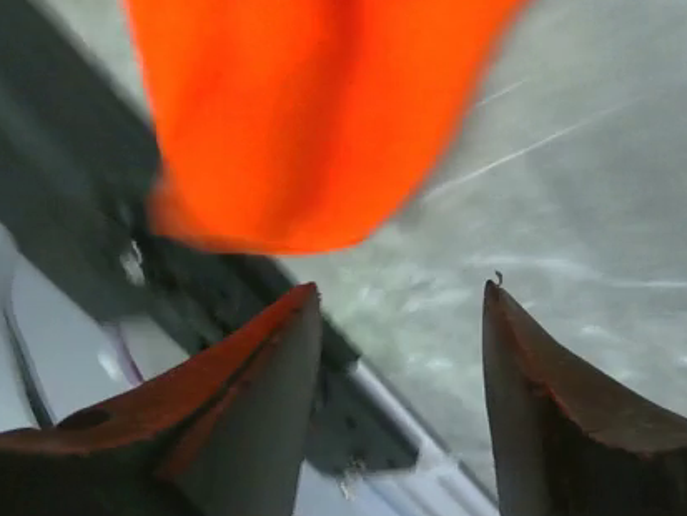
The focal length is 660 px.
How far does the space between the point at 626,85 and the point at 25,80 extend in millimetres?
222

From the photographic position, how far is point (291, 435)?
0.408ft

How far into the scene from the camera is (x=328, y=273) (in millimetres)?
292

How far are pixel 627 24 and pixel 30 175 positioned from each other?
0.826 ft

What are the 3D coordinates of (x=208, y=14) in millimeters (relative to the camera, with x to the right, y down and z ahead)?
(-39, -70, 190)

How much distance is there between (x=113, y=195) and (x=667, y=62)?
0.227 metres

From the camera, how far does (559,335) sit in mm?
275

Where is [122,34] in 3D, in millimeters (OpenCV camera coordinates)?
(-78, -79, 237)

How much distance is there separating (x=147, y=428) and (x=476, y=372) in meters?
0.252

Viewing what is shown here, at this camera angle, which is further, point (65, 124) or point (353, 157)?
point (65, 124)

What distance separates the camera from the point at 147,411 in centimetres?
8.3

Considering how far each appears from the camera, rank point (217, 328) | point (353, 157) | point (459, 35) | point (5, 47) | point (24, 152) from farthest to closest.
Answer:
point (217, 328)
point (24, 152)
point (5, 47)
point (353, 157)
point (459, 35)

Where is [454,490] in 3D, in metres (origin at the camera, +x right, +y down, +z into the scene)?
(0.067, 0.137, 0.390)

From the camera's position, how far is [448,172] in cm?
23.2

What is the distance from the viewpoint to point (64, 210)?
0.310 m

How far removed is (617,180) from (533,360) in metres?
0.140

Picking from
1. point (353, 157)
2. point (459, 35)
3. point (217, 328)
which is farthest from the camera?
point (217, 328)

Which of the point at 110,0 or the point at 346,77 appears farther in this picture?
the point at 110,0

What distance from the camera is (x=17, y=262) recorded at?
35.5 cm

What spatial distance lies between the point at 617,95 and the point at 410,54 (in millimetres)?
66

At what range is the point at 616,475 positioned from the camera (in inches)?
1.80

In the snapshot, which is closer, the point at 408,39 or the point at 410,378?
the point at 408,39

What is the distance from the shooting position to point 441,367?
12.38 inches
